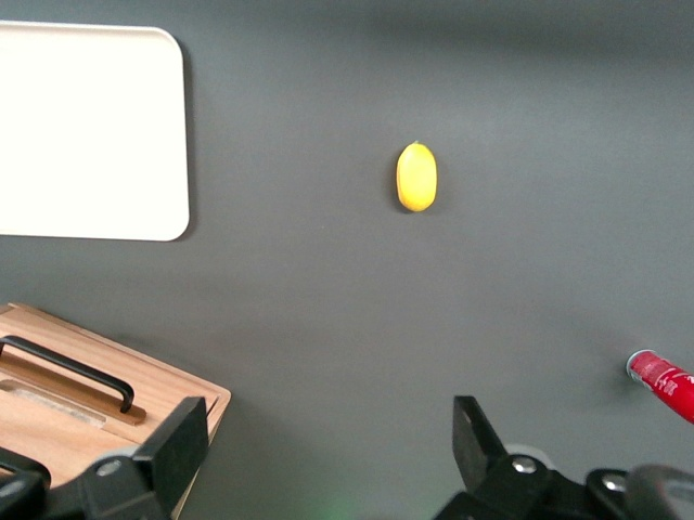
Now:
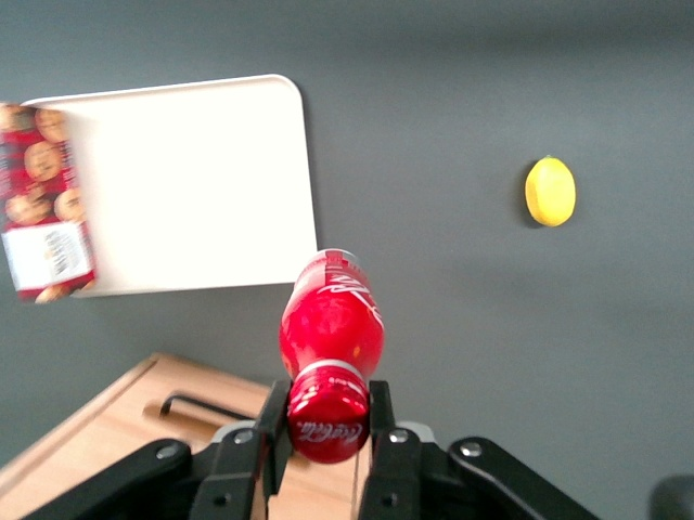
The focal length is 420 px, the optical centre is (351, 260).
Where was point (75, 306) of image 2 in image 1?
out of view
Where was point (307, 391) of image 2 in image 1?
moved
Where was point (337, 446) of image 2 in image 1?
moved
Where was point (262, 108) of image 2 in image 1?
[144, 62]
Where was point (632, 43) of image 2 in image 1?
[503, 45]
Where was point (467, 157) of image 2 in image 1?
[343, 135]
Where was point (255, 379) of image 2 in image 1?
[118, 340]
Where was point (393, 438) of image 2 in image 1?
on the gripper
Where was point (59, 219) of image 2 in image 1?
out of view
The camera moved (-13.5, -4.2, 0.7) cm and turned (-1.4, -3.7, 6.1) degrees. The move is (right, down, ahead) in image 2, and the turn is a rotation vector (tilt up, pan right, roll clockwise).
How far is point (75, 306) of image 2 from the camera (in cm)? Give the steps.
Same point in image 1: out of view, so can't triangulate
Estimated depth ≈ 56.8 cm
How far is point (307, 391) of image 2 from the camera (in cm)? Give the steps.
Same point in image 1: it moved, so can't triangulate
Estimated depth ≈ 13.2 cm
